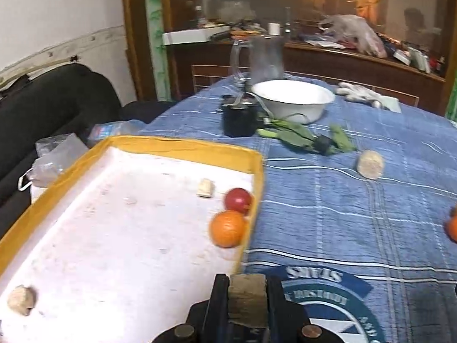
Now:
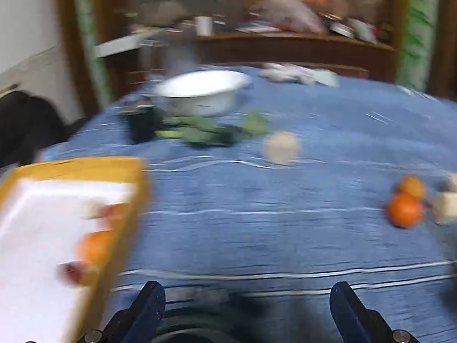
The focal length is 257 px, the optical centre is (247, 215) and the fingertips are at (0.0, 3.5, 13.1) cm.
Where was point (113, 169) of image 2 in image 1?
[227, 156]
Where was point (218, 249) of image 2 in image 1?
[328, 239]
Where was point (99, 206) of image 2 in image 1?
[212, 188]
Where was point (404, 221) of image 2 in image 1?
out of view
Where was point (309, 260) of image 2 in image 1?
[397, 257]
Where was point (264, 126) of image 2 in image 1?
[351, 142]
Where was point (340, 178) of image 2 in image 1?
[412, 197]
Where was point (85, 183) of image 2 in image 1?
[193, 164]
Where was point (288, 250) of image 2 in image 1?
[382, 247]
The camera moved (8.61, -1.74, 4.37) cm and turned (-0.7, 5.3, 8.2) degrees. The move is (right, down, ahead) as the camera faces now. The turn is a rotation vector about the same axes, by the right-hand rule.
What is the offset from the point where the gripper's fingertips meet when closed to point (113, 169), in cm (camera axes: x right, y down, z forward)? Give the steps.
In image 1: (227, 156)
Lens distortion: too large to triangulate
Depth ≈ 25.1 cm
Right of the camera ≈ -14.7 cm
Down from the camera ≈ -5.1 cm
Offset = (right, down, depth) - fingertips = (-14.7, -5.1, 25.1) - (0.0, 3.5, 13.1) = (-14.7, -8.6, 12.0) cm
Is that point where the fingertips would close? no
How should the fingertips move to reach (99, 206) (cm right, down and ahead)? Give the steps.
In image 1: (212, 188)
Lens distortion: too large to triangulate
Depth ≈ 24.3 cm
Right of the camera ≈ -15.9 cm
Down from the camera ≈ -1.0 cm
Offset = (right, down, depth) - fingertips = (-15.9, -1.0, 24.3) - (0.0, 3.5, 13.1) = (-15.9, -4.5, 11.2) cm
Is that point where the fingertips would close? no
